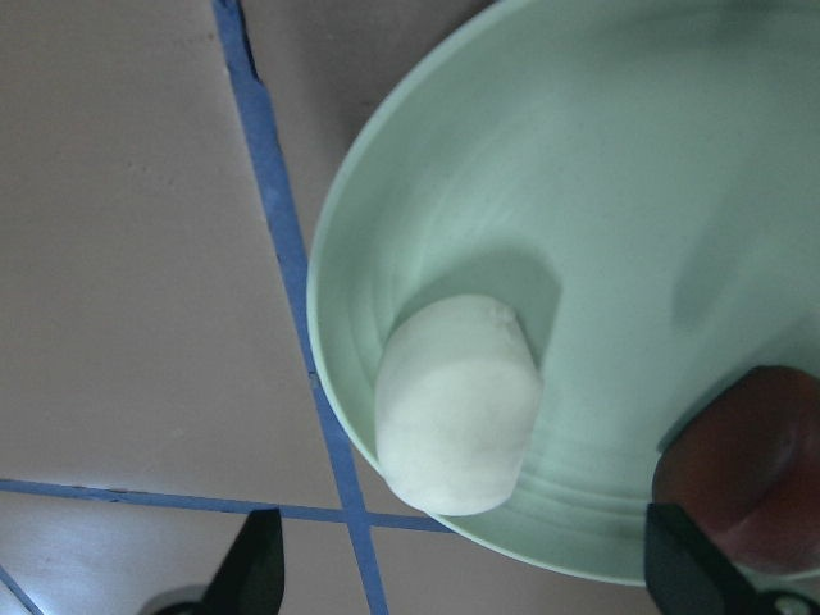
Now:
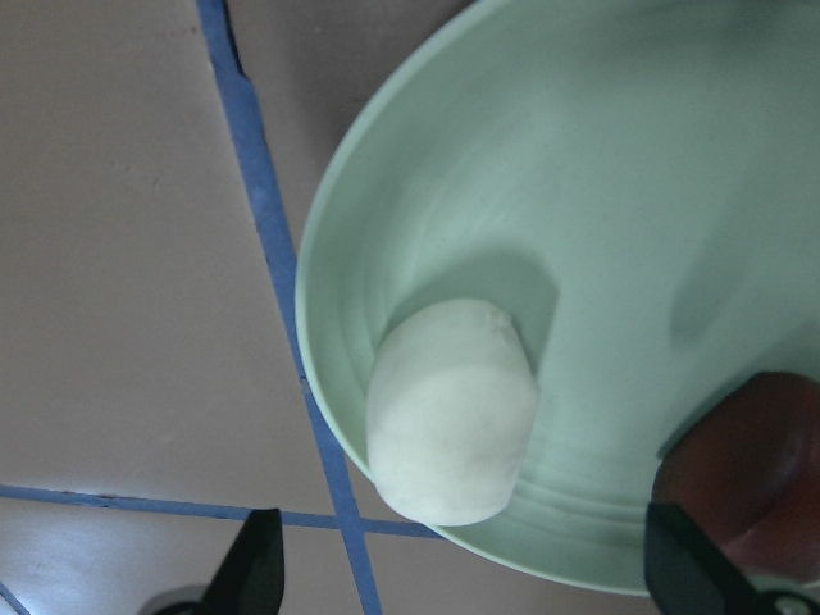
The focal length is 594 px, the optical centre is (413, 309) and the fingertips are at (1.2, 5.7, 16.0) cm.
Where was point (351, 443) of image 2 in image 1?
[360, 437]
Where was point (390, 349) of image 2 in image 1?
[397, 343]
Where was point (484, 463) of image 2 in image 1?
[489, 454]
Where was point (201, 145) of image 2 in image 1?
[216, 146]
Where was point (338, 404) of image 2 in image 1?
[347, 398]
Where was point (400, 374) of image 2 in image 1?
[407, 367]
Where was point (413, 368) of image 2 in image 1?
[420, 361]
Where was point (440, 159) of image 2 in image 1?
[446, 160]
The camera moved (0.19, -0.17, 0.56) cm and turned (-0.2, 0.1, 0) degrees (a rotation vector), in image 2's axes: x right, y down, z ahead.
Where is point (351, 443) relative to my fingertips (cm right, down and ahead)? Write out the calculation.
Same point in image 1: (360, 437)
Lens distortion: small
Corrected for the turn = (360, 437) rotated by (0.2, -0.1, 0) degrees = (359, 435)
Shift in x = 359 − 351 = 8 px, too small to triangulate
Depth by eye ≈ 18.2 cm
Right of the camera = (x − centre x) × depth ÷ focal length = (351 − 413) × 18.2 ÷ 594 = -1.9 cm
Down from the camera = (y − centre y) × depth ÷ focal length = (443 − 309) × 18.2 ÷ 594 = 4.1 cm
Offset = (right, down, depth) − fingertips = (-1.9, 4.1, 18.2) − (1.2, 5.7, 16.0) = (-3.1, -1.6, 2.2) cm
Between the fingers? no
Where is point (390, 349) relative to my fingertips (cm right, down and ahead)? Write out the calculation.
Same point in image 1: (397, 343)
Lens distortion: small
Corrected for the turn = (397, 343) rotated by (0.2, -0.1, 0) degrees = (396, 341)
Shift in y = 341 − 349 = -8 px, too small to triangulate
Depth by eye ≈ 16.9 cm
Right of the camera = (x − centre x) × depth ÷ focal length = (390 − 413) × 16.9 ÷ 594 = -0.7 cm
Down from the camera = (y − centre y) × depth ÷ focal length = (349 − 309) × 16.9 ÷ 594 = 1.1 cm
Offset = (right, down, depth) − fingertips = (-0.7, 1.1, 16.9) − (1.2, 5.7, 16.0) = (-1.9, -4.6, 0.9) cm
Between the fingers? no
